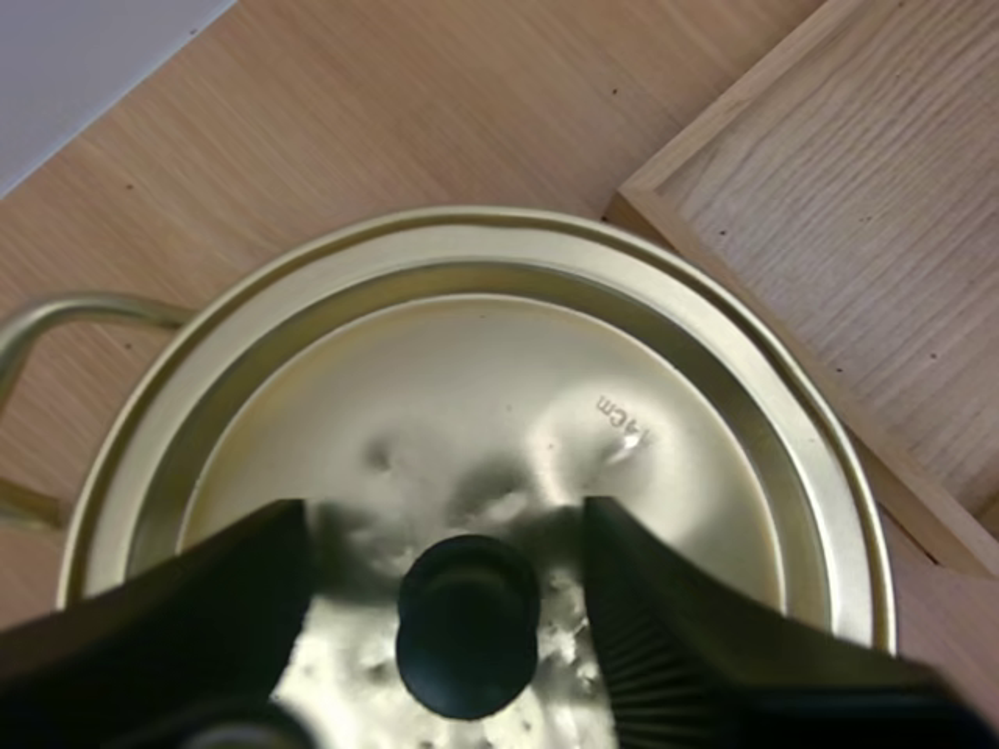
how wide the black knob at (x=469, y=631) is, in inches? Roughly 0.9 inches.
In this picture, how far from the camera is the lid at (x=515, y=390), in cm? Close to 13.3 centimeters.
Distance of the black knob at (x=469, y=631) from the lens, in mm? Its depth is about 102 millimeters.
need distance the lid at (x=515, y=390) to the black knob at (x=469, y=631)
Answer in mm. approx 51 millimeters
